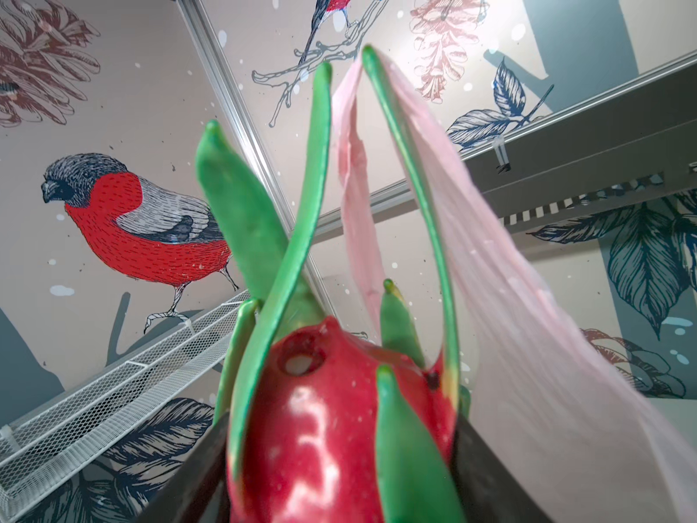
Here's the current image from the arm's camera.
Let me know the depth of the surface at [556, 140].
The camera is 382 millimeters from the surface at [556, 140].
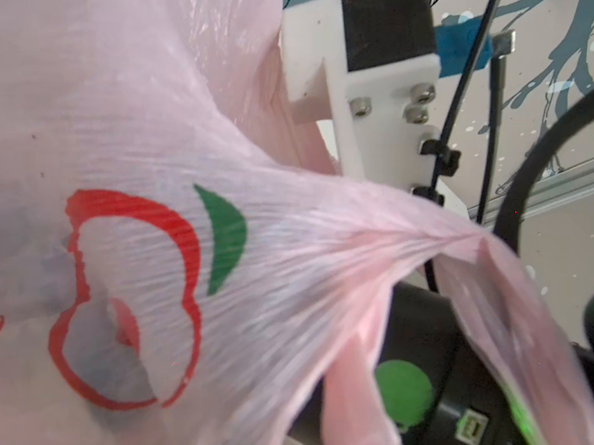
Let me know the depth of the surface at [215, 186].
The camera is 96 millimeters from the surface at [215, 186].
